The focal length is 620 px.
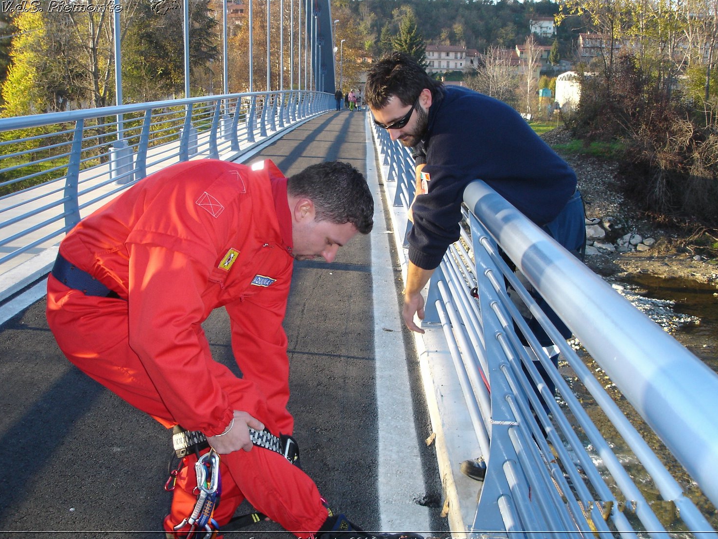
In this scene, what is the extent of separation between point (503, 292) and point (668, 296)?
58.7 ft

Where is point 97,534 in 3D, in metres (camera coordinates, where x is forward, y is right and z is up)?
(2.31, -0.96, -0.97)

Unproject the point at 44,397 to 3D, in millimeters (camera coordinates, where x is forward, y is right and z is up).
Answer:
(3187, -1598, -651)

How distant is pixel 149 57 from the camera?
3877 centimetres

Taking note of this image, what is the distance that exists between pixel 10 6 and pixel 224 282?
124 ft

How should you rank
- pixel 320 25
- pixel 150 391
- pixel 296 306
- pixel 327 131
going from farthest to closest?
1. pixel 320 25
2. pixel 327 131
3. pixel 296 306
4. pixel 150 391

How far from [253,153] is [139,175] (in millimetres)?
6604

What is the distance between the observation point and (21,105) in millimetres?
33560

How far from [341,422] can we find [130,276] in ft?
5.08

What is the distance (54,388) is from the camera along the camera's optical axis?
10.8 feet

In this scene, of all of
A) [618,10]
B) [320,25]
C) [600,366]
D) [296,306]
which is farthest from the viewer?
[320,25]

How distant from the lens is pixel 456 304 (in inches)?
133

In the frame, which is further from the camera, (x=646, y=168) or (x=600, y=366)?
(x=646, y=168)

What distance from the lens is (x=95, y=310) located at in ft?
7.69

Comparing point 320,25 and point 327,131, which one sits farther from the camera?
point 320,25

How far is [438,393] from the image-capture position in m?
3.18

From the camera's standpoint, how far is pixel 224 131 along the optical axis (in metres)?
13.4

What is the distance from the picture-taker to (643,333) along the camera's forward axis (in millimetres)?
1041

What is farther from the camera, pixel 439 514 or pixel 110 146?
pixel 110 146

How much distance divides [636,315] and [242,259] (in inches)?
61.3

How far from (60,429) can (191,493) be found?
1020 mm

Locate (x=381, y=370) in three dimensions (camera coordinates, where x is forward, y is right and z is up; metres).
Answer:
(3.70, 0.13, -0.60)

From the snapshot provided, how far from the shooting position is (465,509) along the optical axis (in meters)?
2.35
